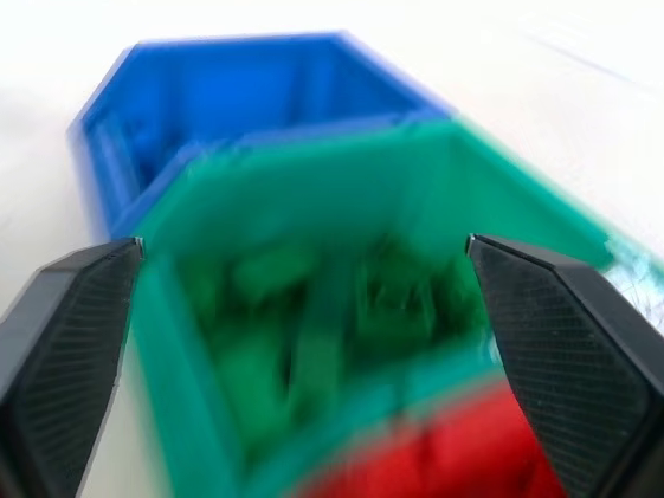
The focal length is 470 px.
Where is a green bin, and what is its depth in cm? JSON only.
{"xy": [426, 185], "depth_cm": 23.2}
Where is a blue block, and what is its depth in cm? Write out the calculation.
Pixel: (174, 102)
Opposite edges: (85, 157), (368, 54)
Size in pixels = √((368 - 85)² + (157 - 54)²) = 301 px
Real size ≈ 17.7 cm
Distance from the camera = focal length · real size / size in pixels = 470 · 17.7 / 301 = 27.6 cm
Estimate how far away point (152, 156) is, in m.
0.266
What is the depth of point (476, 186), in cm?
21.5
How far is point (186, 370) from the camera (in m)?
0.139
